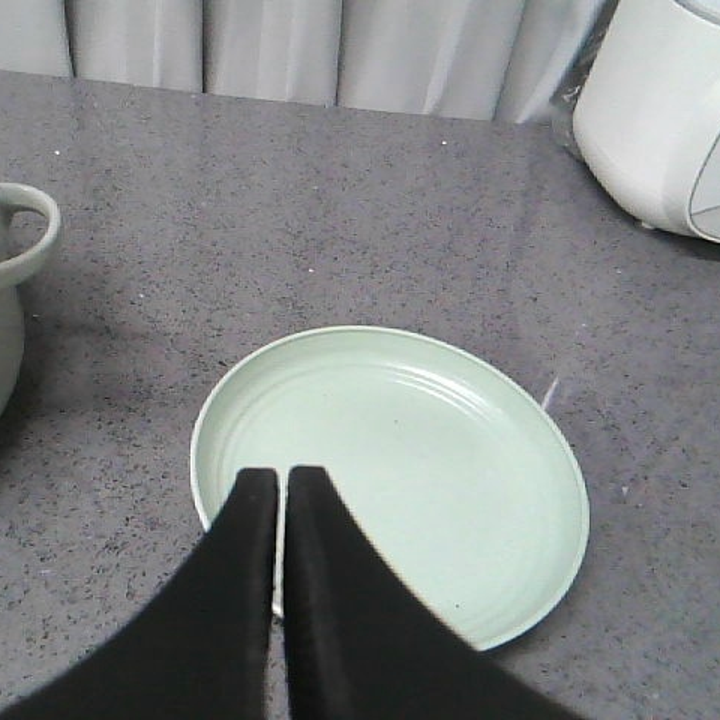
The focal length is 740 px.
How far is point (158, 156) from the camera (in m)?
0.62
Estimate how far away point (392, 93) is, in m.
0.71
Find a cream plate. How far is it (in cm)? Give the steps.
Location: (450, 465)
Opposite edges: (216, 386), (584, 550)
Apparent size = sqrt((584 - 216)**2 + (550 - 386)**2) = 403 px
Physical size ~ 19.6 cm
Depth = focal length * physical size / apparent size = 740 * 19.6 / 403 = 36.0 cm
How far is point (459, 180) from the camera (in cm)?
63.4
